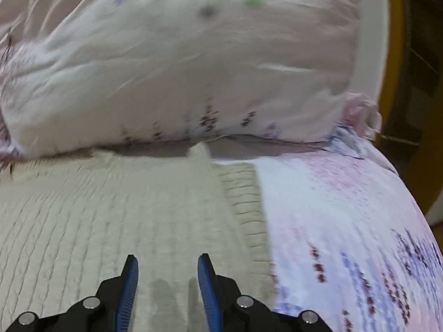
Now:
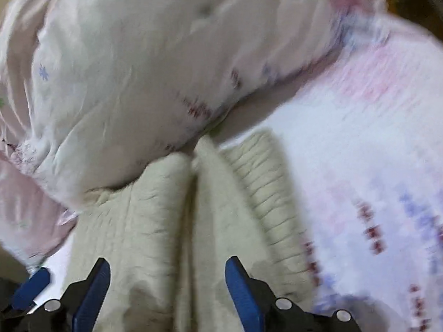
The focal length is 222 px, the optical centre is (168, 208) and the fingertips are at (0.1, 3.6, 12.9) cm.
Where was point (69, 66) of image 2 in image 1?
[153, 12]
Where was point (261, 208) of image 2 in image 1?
[240, 217]
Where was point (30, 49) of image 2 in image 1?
out of view
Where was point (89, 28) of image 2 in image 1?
[197, 2]
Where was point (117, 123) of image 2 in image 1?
[143, 85]
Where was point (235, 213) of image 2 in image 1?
[216, 211]
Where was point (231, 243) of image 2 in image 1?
[209, 233]
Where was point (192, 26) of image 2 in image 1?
[263, 64]
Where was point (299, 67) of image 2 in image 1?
[293, 139]
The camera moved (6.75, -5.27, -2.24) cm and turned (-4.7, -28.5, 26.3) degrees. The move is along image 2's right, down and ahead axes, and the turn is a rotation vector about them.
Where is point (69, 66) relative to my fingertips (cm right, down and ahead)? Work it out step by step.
In image 1: (153, 12)
Lens distortion: too large to triangulate
Depth by eye: about 16.9 cm
Right of the camera: about -9.7 cm
Down from the camera: about -13.9 cm
From the fingertips = (right, down, depth) - fingertips = (-9.7, -13.9, 16.9) - (0.1, 3.6, 12.9) = (-9.8, -17.5, 4.0) cm
Between the fingers? no
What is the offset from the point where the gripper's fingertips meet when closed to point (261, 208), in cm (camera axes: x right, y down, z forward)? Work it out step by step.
In image 1: (240, 217)
Lens distortion: small
Without the rotation = (240, 217) rotated by (4.7, 28.5, -26.3) degrees = (387, 122)
Disparity in x = 387 - 261 = 126 px
Pixels from centre = 387 - 168 = 219 px
Depth = (focal length * move right - pixels from centre * move ahead) / disparity = (222 * 6.75 - 219 * (-2.24)) / 126 = (1498.5 - (-490.56)) / 126 = 1989.06 / 126 = 15.8 cm
Right of the camera: about 7.0 cm
Down from the camera: about 0.0 cm
From the fingertips = (right, down, depth) - fingertips = (7.0, 0.0, 15.8) - (0.1, 3.6, 12.9) = (6.9, -3.6, 2.9) cm
Between the fingers? no
